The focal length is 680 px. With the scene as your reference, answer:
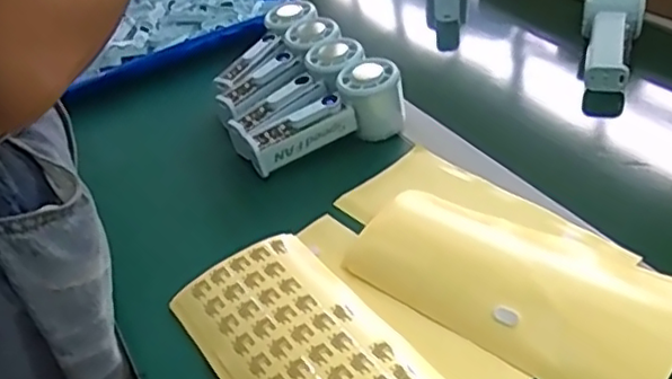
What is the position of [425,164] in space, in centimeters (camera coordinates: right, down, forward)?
(7.9, -2.2, 60.1)

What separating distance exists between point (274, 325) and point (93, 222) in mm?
139

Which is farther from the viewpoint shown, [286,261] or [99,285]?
[286,261]

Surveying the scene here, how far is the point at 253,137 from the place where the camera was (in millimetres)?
618

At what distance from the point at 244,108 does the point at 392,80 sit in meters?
0.146

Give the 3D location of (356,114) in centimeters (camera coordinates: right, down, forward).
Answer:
(1.9, -6.9, 62.6)

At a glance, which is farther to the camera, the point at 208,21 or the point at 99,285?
the point at 208,21

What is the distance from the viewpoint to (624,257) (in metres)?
0.480

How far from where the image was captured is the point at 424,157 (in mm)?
607

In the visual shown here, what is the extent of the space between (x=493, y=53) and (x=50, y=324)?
834mm

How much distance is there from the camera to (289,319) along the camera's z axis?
0.464 m

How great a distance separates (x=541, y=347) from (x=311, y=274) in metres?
0.168

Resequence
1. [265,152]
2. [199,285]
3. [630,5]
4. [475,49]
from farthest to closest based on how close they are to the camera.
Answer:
[475,49]
[630,5]
[265,152]
[199,285]

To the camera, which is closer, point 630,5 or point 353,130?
point 353,130

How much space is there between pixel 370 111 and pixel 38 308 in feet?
1.086

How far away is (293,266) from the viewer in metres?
0.507

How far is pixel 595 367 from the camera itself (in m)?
0.412

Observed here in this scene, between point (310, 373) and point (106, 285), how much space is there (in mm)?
153

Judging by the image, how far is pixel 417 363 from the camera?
432mm

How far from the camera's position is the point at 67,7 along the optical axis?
1.130ft

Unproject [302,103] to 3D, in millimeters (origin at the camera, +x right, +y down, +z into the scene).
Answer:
(-32, -82, 649)

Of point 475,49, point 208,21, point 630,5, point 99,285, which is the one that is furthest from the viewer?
point 475,49

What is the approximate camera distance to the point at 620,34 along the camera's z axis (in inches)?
27.34
